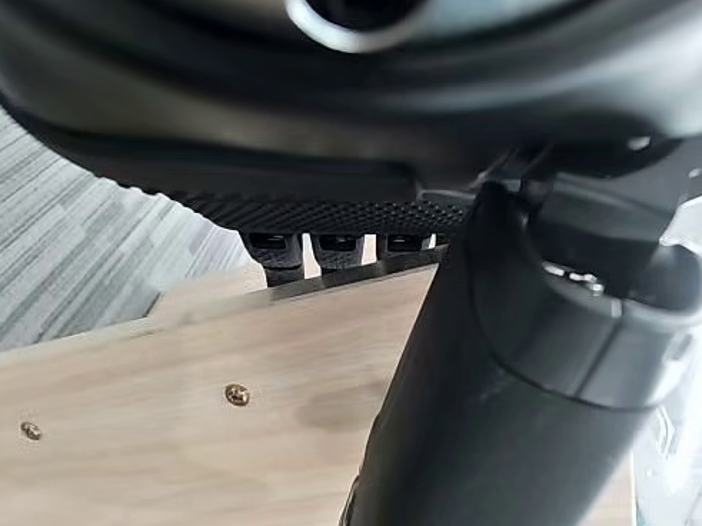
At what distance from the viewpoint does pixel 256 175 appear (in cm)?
6.3

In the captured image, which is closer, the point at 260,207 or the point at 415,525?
the point at 415,525

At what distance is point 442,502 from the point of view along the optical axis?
0.204ft

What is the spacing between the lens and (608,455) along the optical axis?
5.5 centimetres

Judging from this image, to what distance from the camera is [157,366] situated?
15.2 centimetres

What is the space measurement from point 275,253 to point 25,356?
0.104 metres

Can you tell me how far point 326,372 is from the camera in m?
0.138

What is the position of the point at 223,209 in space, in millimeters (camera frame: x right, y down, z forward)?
(-26, -11, 93)

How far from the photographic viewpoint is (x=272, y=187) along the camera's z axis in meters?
0.066

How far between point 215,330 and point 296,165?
0.098m

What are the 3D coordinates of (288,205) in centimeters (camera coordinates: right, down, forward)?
(-1.3, -1.2, 9.4)

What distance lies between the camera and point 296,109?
5.3cm

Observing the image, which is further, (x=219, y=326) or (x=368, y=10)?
(x=219, y=326)

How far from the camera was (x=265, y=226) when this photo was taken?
4.11 inches

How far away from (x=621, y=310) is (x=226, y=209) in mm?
74

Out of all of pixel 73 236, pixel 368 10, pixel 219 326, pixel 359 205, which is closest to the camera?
pixel 368 10

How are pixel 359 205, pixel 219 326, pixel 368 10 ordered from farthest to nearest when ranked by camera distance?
pixel 219 326, pixel 359 205, pixel 368 10

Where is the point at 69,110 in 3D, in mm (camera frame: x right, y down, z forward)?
(-35, -19, 58)

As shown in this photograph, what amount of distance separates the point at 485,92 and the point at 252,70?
0.026 meters

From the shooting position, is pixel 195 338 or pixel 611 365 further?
pixel 195 338

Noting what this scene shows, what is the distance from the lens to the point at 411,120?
5.2 cm

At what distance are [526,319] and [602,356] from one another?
0.010m
